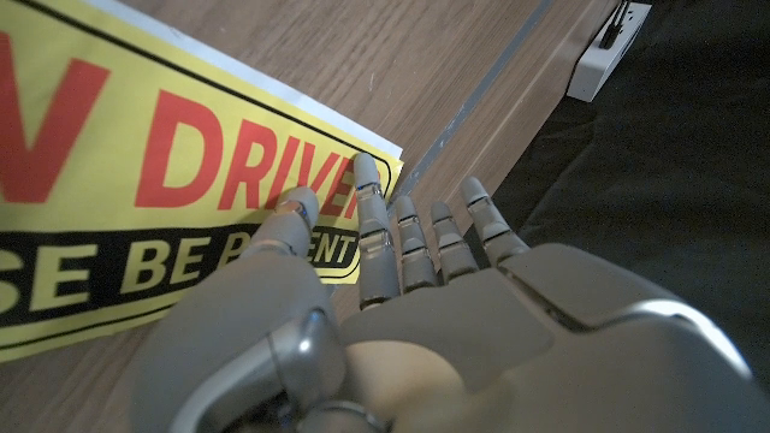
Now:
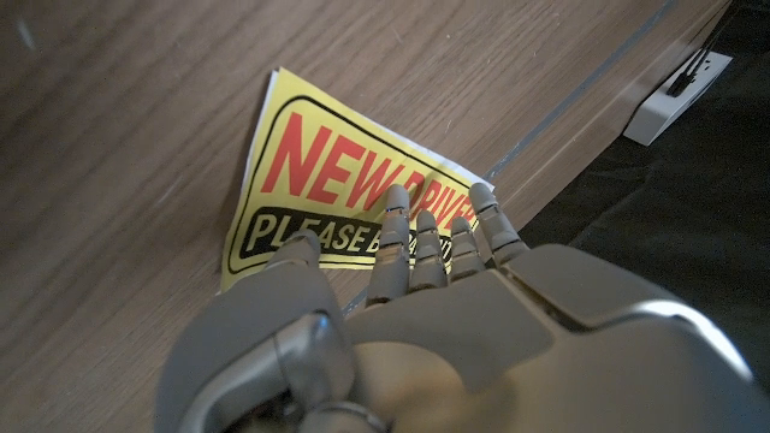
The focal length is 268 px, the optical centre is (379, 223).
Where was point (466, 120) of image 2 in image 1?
[392, 70]
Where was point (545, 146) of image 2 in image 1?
[493, 107]
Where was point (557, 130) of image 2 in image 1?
[502, 89]
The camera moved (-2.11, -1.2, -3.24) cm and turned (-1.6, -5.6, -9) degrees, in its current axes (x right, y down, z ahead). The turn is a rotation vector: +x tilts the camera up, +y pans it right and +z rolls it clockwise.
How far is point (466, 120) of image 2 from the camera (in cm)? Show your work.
Match in image 1: (392, 70)
Lens distortion: small, but non-square pixels can throw off triangulation
Depth: about 15.3 cm
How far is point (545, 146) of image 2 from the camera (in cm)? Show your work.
Match in image 1: (493, 107)
Lens distortion: small, but non-square pixels can throw off triangulation
Depth: about 23.6 cm
